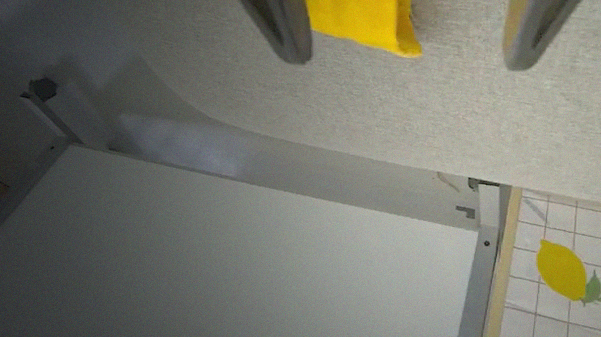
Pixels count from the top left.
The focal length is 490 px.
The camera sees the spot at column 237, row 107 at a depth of seventeen inches.
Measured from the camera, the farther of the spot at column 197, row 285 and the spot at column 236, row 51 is the spot at column 197, row 285.
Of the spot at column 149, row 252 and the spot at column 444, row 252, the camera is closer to the spot at column 444, row 252.
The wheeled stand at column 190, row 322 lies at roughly forty-two inches from the camera.
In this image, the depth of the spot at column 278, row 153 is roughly forty-eight inches.
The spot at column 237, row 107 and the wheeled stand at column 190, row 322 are thirty inches apart.
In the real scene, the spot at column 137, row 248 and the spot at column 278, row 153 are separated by fourteen inches, point to point.
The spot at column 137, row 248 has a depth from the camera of forty-eight inches.
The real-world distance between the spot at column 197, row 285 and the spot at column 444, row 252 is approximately twenty inches.
